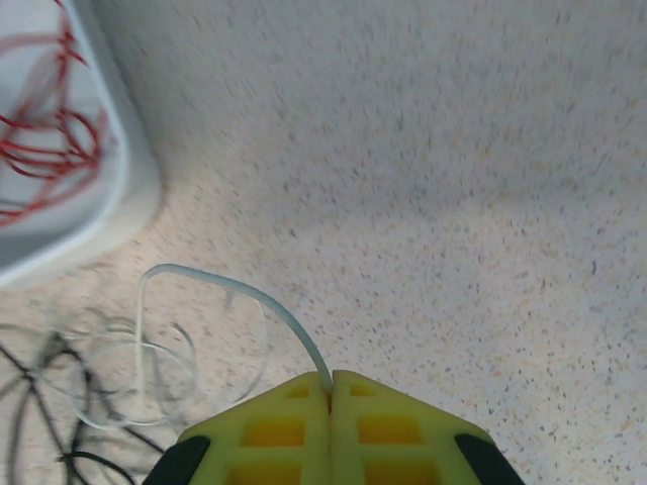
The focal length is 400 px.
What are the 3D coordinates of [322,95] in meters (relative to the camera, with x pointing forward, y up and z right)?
(0.276, 0.106, -0.001)

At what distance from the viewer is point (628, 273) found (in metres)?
0.24

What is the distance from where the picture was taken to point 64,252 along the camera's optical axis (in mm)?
211

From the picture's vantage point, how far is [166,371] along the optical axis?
0.26m

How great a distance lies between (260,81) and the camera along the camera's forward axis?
0.28 m

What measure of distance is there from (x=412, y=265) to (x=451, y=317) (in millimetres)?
40

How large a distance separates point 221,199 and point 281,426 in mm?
221

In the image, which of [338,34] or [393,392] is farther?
[338,34]

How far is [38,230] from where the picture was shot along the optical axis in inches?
11.00

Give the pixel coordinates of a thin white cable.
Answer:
(235, 284)

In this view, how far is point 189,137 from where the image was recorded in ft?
0.92

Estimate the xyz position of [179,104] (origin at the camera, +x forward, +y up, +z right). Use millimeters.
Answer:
(286, 103, -106)

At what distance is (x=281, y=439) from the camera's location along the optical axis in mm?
73

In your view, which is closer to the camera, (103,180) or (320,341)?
(320,341)

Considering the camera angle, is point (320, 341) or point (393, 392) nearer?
point (393, 392)

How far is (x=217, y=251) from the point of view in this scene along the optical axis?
0.881ft

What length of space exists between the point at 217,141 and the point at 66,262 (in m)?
0.12

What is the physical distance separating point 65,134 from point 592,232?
36.6 cm
